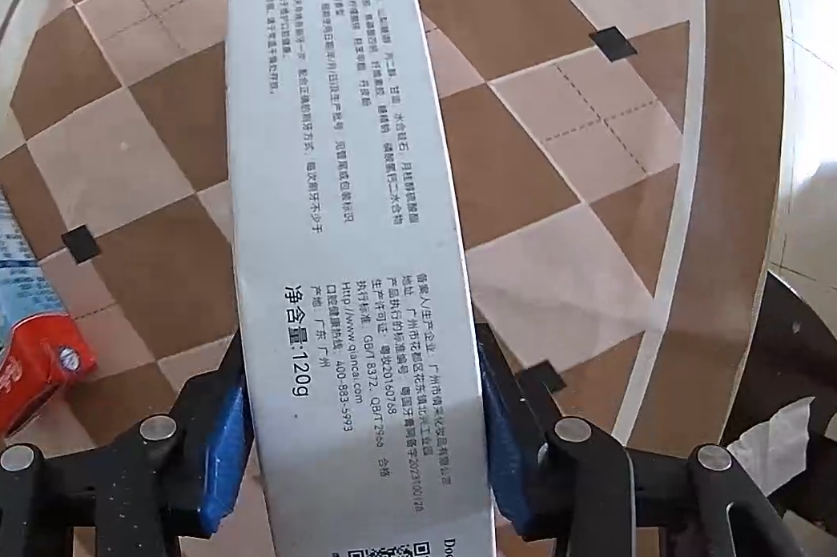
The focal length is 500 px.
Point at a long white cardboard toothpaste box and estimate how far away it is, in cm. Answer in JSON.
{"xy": [344, 225], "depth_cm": 10.2}
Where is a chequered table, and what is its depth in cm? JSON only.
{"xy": [569, 113], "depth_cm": 15.7}
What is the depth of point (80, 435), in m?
0.158
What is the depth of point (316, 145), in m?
0.106
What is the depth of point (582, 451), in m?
0.071
